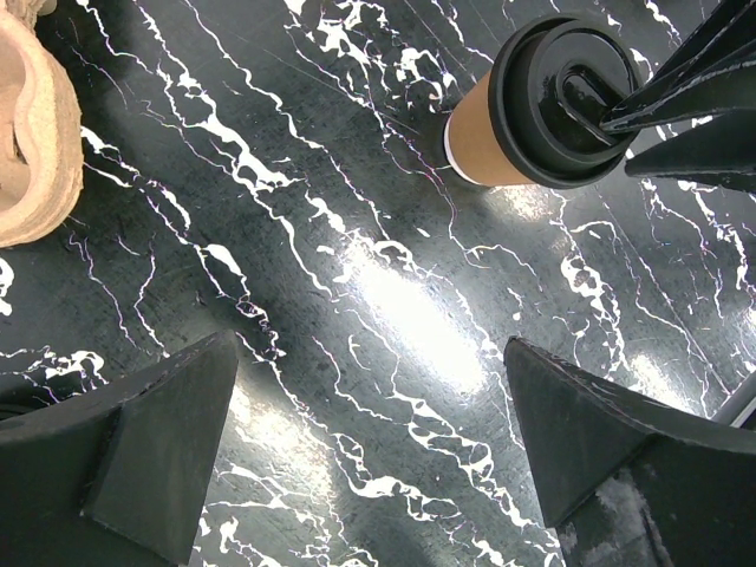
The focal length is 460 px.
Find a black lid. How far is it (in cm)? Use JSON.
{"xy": [562, 71], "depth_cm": 22.2}
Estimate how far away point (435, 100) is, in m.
0.319
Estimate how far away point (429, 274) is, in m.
0.324
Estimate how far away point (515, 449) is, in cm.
34.9
